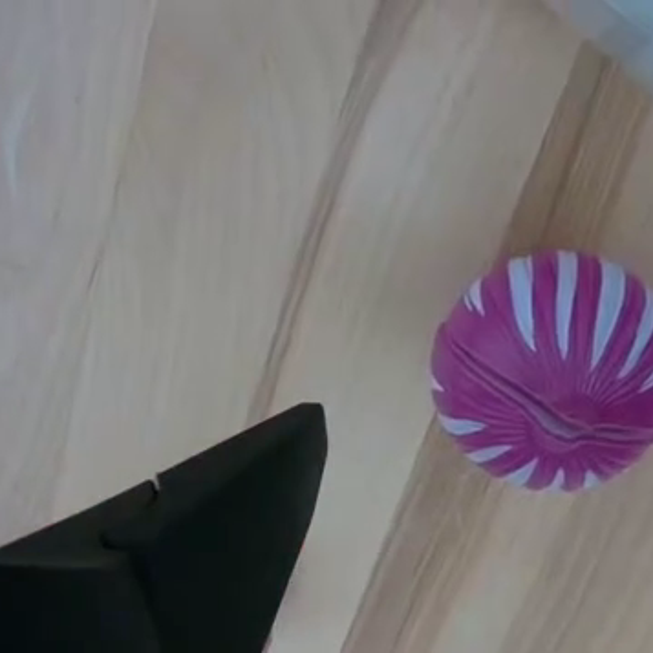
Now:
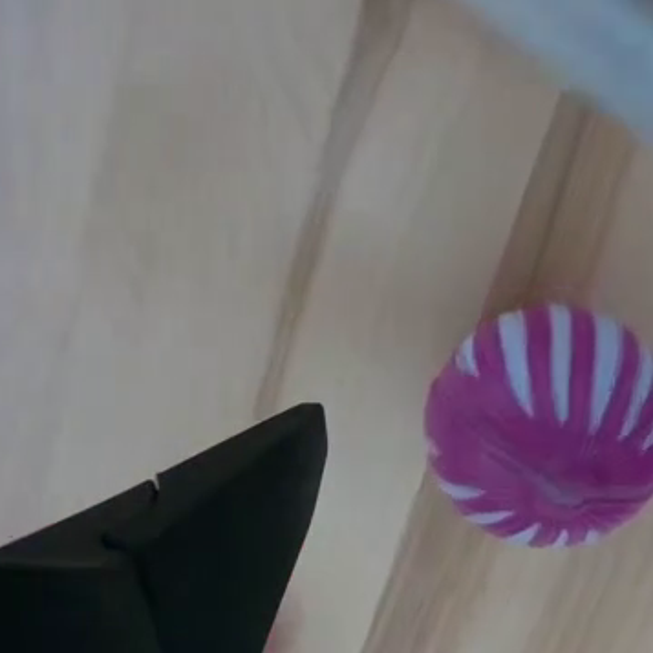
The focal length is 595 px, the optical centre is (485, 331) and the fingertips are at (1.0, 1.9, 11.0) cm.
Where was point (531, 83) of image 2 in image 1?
[548, 43]
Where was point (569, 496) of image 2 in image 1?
[570, 432]
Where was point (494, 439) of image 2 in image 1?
[497, 374]
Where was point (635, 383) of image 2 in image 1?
[638, 326]
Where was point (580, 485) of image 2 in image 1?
[581, 422]
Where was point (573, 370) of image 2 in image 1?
[577, 309]
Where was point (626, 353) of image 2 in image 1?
[631, 297]
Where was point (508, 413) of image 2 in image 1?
[511, 349]
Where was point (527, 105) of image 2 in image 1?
[547, 58]
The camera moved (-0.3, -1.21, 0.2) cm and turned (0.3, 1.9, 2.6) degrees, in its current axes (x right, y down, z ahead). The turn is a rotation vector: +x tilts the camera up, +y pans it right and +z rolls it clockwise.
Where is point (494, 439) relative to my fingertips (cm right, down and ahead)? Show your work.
Same point in image 1: (497, 374)
Lens distortion: small
Corrected for the turn = (497, 374) rotated by (-0.3, -1.9, -2.6) degrees = (479, 377)
Parallax in y = 377 - 439 = -62 px
Pixels from centre = 377 - 331 = 46 px
Depth = (focal length * move down - pixels from centre * move ahead) / parallax = (595 * (-1.21) - 46 * 0.2) / (-62) = (-719.95 - 9.2) / (-62) = -729.15 / (-62) = 11.8 cm
Right of the camera = (x - centre x) * depth / focal length = (494 - 485) * 11.8 / 595 = 0.2 cm
Down from the camera = (y - centre y) * depth / focal length = (439 - 331) * 11.8 / 595 = 2.1 cm
From the fingertips = (right, down, depth) - fingertips = (0.2, 2.1, 11.8) - (1.0, 1.9, 11.0) = (-0.8, 0.2, 0.8) cm
If I closed now, would that point be between the fingertips? maybe
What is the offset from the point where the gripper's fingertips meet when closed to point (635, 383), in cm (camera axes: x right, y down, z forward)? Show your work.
Same point in image 1: (638, 326)
Lens distortion: small
Corrected for the turn = (638, 326) rotated by (-0.3, -1.9, -2.6) degrees = (617, 323)
Parallax in y = 323 - 383 = -60 px
Pixels from centre = 323 - 331 = -8 px
Depth = (focal length * move down - pixels from centre * move ahead) / parallax = (595 * (-1.21) - (-8) * 0.2) / (-60) = (-719.95 - (-1.6)) / (-60) = -718.35 / (-60) = 12.0 cm
Right of the camera = (x - centre x) * depth / focal length = (635 - 485) * 12.0 / 595 = 3.0 cm
Down from the camera = (y - centre y) * depth / focal length = (383 - 331) * 12.0 / 595 = 1.0 cm
From the fingertips = (right, down, depth) - fingertips = (3.0, 1.0, 12.0) - (1.0, 1.9, 11.0) = (2.0, -0.9, 1.0) cm
If I closed now, would that point be between the fingertips? maybe
